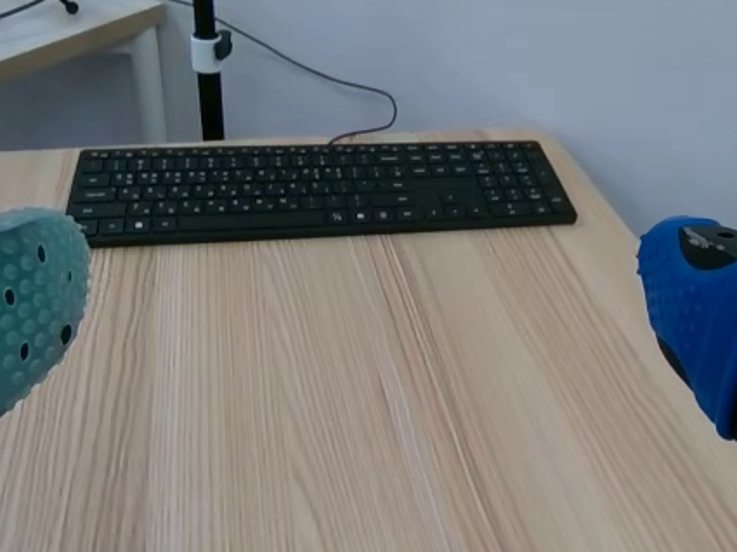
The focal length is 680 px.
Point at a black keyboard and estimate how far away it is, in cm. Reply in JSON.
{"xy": [195, 193], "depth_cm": 54.3}
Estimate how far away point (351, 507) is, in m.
0.36
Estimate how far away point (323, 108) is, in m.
0.84
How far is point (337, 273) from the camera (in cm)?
51.0
